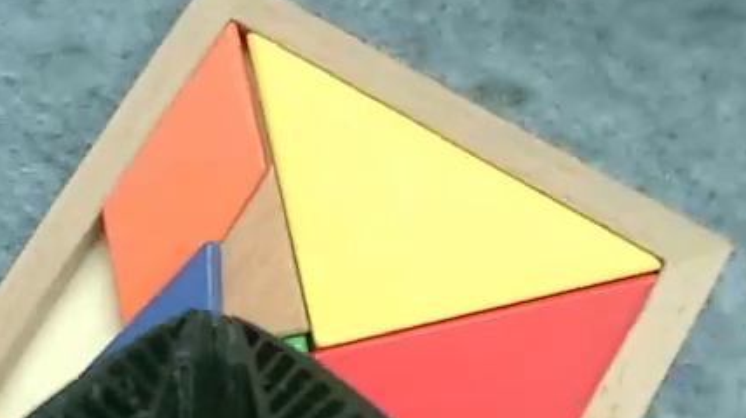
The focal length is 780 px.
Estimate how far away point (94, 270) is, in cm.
16.7
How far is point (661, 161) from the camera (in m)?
0.165
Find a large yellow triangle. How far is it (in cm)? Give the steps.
Location: (413, 232)
Endpoints: (346, 342), (455, 147)
Size in the image = sqrt((455 - 346)^2 + (342 - 147)^2) = 223 px
Physical size: about 4.5 cm
Distance from the camera = focal length * physical size / size in the image = 780 * 4.5 / 223 = 15.7 cm
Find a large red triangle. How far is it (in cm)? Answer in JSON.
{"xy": [492, 389], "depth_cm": 14.9}
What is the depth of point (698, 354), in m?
0.156
